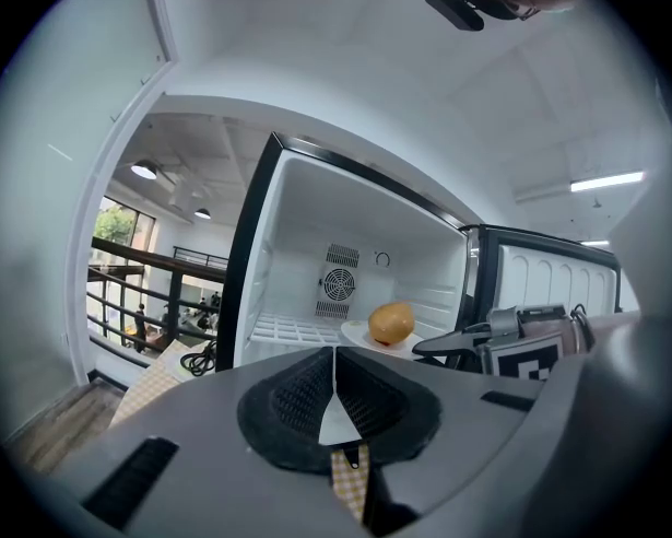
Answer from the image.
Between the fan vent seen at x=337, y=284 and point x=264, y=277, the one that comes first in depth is point x=264, y=277.
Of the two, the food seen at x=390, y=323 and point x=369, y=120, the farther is point x=369, y=120.
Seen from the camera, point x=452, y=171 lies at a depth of 153.5 centimeters.
